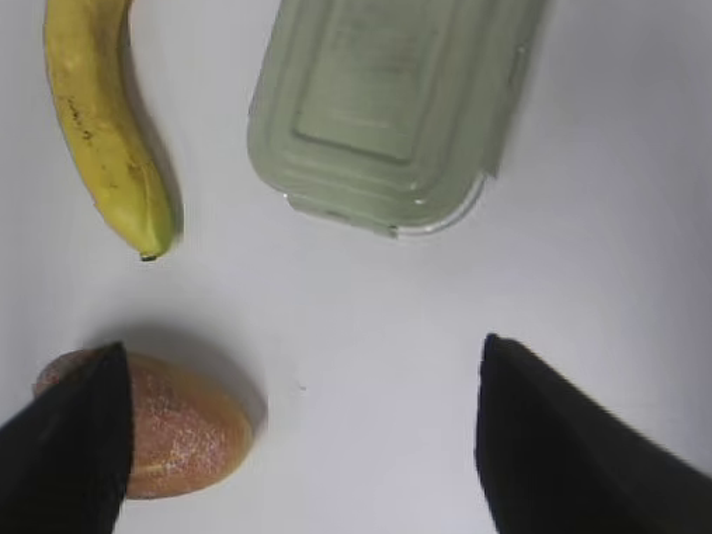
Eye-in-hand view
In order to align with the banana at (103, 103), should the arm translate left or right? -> left
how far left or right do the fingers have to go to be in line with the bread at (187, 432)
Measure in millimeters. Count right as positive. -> -49
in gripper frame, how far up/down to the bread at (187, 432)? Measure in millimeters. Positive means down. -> 127
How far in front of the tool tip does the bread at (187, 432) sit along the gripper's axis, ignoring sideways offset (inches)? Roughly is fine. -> 6
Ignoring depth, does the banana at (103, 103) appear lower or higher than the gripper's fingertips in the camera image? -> higher
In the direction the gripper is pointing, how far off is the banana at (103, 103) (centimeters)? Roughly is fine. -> 26
